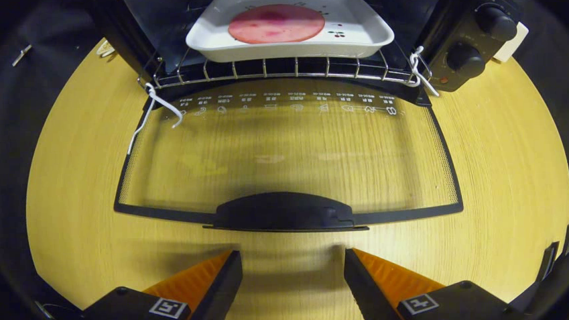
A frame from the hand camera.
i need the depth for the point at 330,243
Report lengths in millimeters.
The camera is 165 millimeters from the point at 330,243.

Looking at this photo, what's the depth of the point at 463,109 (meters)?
The point at 463,109 sits about 0.21 meters away.

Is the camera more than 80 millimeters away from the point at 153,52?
Yep

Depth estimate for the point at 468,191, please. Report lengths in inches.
Maybe 7 inches.

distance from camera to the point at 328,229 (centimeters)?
It's 16 centimeters away.

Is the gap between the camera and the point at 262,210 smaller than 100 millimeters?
Nope

